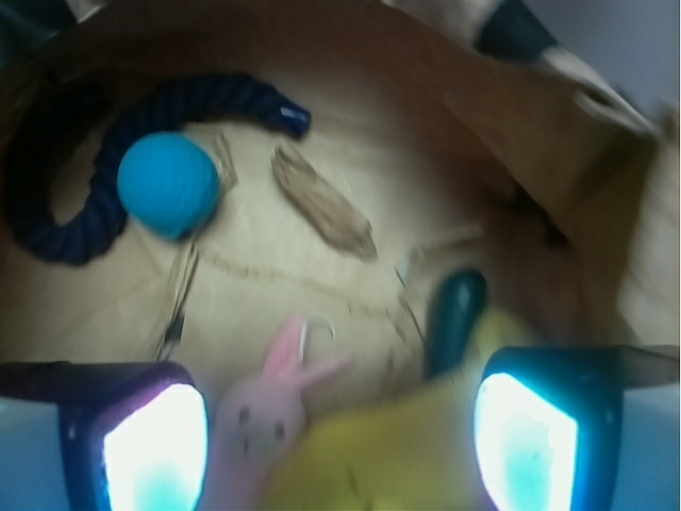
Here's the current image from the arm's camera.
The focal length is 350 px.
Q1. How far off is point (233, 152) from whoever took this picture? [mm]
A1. That's 175 millimetres.

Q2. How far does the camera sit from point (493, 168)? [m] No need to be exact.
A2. The depth is 0.18 metres.

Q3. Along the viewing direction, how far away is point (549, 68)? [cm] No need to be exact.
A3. Point (549, 68) sits about 8 centimetres away.

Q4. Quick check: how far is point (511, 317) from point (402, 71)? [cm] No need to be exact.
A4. Around 12 centimetres.

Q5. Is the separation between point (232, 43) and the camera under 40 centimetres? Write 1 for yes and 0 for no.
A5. 1

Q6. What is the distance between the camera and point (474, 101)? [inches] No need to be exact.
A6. Depth: 5 inches.

